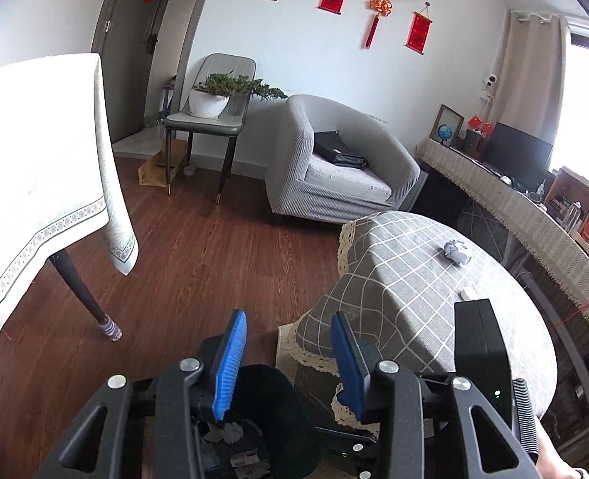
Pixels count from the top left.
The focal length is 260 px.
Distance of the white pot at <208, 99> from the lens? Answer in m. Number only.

1.118

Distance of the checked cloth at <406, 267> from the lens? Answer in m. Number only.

0.336

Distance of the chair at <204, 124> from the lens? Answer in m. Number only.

1.109

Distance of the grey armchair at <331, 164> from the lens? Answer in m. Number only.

1.245

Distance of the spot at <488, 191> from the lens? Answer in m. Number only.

1.040

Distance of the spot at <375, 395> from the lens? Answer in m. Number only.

0.065

